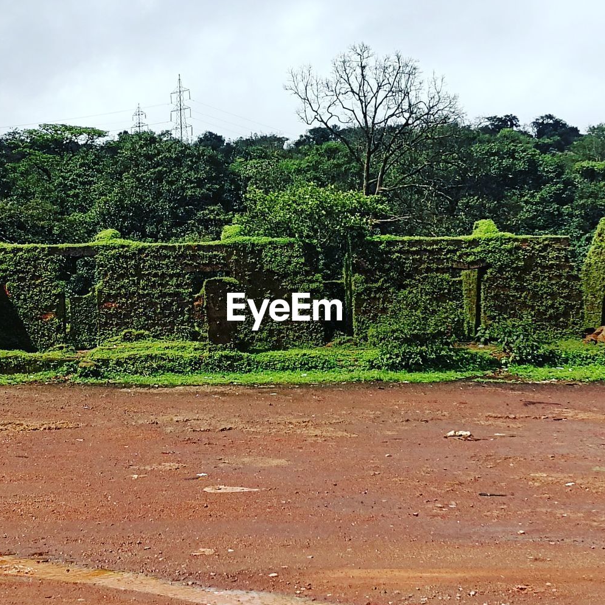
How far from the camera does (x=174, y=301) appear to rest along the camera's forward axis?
1959 cm

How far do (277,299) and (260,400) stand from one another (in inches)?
207

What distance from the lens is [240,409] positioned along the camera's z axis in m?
13.9

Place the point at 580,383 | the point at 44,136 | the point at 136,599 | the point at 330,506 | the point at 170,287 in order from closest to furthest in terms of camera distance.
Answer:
the point at 136,599 < the point at 330,506 < the point at 580,383 < the point at 170,287 < the point at 44,136

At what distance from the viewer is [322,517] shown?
305 inches

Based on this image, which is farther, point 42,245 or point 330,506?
point 42,245

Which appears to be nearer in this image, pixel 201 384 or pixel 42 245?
pixel 201 384

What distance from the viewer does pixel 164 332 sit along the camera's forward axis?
64.3 feet

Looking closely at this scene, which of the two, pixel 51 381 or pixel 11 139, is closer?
pixel 51 381

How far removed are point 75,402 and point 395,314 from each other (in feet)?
26.8

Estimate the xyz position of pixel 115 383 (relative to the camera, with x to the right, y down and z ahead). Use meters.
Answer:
(-4.22, 1.83, 16.97)

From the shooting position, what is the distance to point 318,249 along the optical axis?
19.9 metres

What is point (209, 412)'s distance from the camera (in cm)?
1351

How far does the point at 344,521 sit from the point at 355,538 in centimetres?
49

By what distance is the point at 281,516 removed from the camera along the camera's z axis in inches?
305

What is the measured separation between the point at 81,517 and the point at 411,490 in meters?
3.66

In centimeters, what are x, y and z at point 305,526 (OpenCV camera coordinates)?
(3, 224, 748)

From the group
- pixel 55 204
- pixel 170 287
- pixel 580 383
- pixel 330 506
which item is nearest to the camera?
pixel 330 506

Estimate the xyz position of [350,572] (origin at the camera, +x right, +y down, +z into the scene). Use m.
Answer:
(0.41, 2.31, 6.36)

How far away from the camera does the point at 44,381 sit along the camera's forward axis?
677 inches

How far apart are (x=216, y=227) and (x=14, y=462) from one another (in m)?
25.7

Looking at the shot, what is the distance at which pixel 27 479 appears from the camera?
30.3ft

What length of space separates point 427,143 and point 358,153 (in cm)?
425
